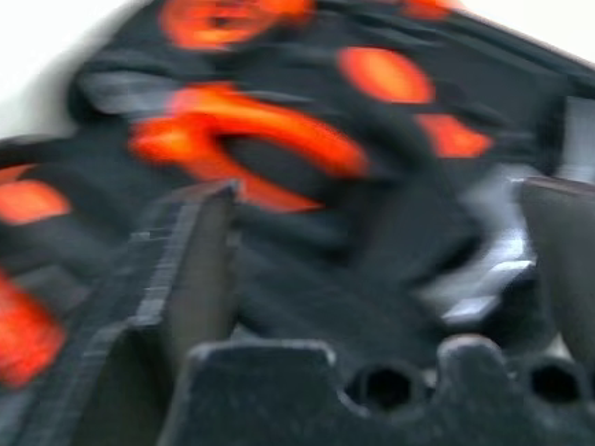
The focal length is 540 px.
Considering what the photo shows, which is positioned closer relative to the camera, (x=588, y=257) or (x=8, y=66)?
(x=588, y=257)

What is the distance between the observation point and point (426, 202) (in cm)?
19.5

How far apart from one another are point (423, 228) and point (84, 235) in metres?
0.127

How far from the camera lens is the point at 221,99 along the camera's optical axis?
0.752 feet

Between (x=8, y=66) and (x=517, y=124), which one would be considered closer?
(x=517, y=124)

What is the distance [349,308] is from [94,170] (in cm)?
12.0

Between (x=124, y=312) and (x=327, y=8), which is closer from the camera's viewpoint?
(x=124, y=312)

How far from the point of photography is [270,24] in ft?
0.813

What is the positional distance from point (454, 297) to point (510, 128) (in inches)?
2.89

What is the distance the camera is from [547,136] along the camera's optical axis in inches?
7.95

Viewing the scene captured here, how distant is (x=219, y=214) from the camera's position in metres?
0.093

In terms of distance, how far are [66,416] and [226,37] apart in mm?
215

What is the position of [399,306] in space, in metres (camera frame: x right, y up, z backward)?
(0.034, -0.027, -0.178)

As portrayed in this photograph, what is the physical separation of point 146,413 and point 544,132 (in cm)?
18.5

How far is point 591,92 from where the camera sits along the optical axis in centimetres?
20.1

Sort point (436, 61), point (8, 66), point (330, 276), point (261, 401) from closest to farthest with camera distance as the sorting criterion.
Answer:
1. point (261, 401)
2. point (330, 276)
3. point (436, 61)
4. point (8, 66)

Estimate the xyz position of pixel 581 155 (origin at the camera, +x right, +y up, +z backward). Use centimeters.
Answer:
(10.4, 2.5, -19.0)

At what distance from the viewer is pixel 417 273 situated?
0.183m

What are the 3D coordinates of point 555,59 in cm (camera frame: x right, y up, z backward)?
(10.7, 6.7, -21.1)

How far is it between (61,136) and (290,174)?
10.3 centimetres

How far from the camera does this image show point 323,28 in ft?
0.794

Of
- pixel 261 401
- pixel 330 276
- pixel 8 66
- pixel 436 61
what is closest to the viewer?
pixel 261 401

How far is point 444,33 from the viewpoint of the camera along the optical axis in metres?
0.229
